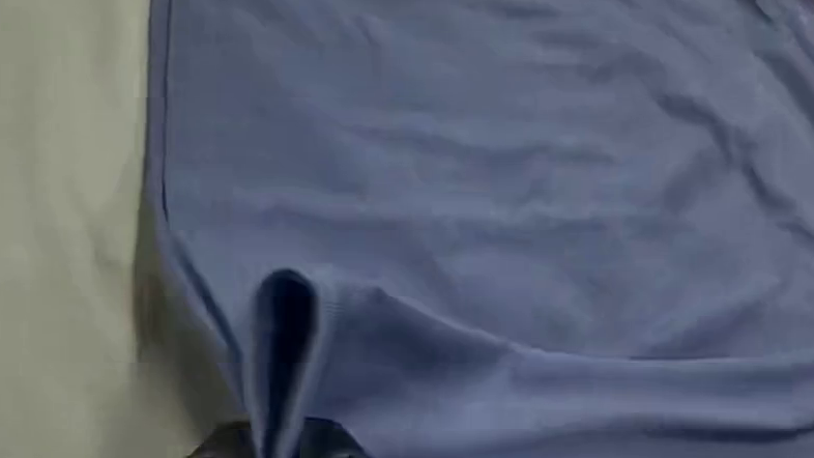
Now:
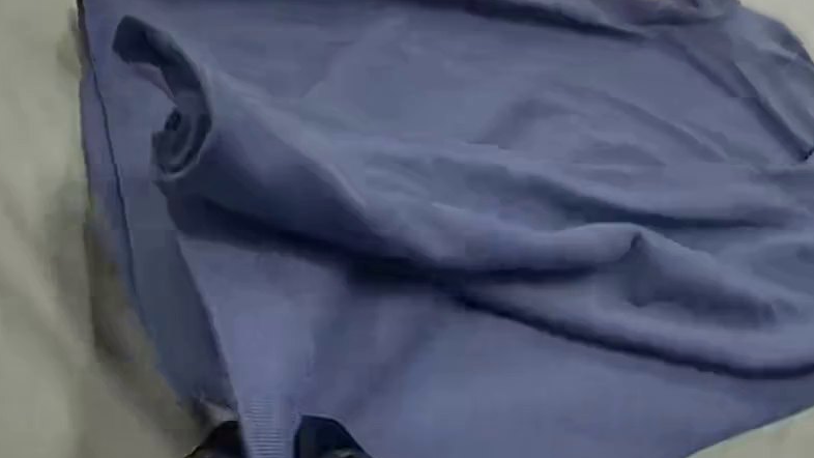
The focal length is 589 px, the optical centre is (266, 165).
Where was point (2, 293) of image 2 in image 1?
[99, 7]
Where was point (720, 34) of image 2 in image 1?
out of view
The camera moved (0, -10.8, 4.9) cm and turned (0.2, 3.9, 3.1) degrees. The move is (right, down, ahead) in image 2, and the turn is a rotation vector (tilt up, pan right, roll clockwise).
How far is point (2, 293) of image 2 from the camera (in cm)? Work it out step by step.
In image 1: (99, 7)
Lens distortion: too large to triangulate
Estimated depth ≈ 18.9 cm
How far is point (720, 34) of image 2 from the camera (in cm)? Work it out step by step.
In image 1: out of view, so can't triangulate
Estimated depth ≈ 35.5 cm
